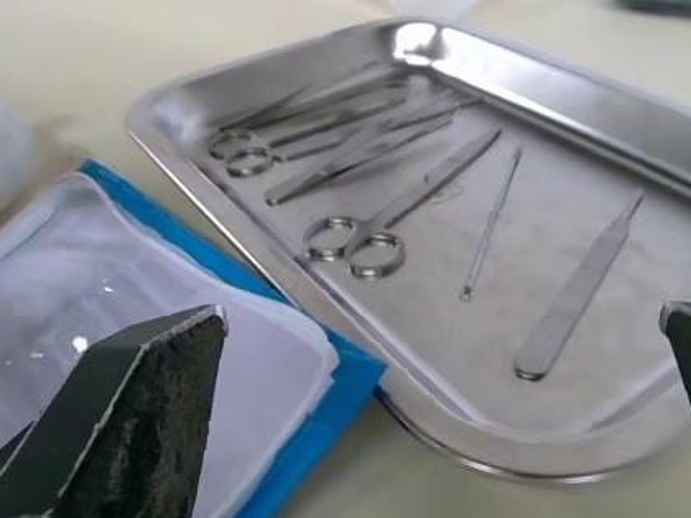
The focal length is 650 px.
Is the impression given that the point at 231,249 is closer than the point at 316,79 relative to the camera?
Yes

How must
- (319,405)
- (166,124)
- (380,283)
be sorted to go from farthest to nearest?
(166,124) → (380,283) → (319,405)

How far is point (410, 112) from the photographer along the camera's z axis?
0.36 metres

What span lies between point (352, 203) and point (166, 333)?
0.22 meters

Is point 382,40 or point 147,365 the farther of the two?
point 382,40

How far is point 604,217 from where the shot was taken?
0.862ft

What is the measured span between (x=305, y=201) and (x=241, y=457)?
15.6 cm

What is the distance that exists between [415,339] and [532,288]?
0.05 m

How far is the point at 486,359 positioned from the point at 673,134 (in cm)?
14.4

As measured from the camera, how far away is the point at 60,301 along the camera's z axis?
229 mm

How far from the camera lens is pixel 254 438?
0.544 feet

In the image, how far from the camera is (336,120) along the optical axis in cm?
36.0

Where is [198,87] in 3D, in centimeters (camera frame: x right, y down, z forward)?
(-7.9, -9.2, 35.5)

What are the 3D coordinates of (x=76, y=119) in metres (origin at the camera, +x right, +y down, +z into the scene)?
(-0.152, -0.079, 0.375)

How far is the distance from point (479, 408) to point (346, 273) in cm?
8.3

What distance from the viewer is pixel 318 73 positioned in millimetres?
389

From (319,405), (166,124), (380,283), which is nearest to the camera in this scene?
(319,405)

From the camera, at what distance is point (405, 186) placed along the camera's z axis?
11.90 inches

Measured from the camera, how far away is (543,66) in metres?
0.33

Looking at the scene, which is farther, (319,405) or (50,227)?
(50,227)

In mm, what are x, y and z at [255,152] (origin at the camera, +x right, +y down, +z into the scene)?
(-46, -55, 338)

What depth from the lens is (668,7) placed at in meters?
0.44

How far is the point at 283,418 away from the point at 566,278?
0.425ft
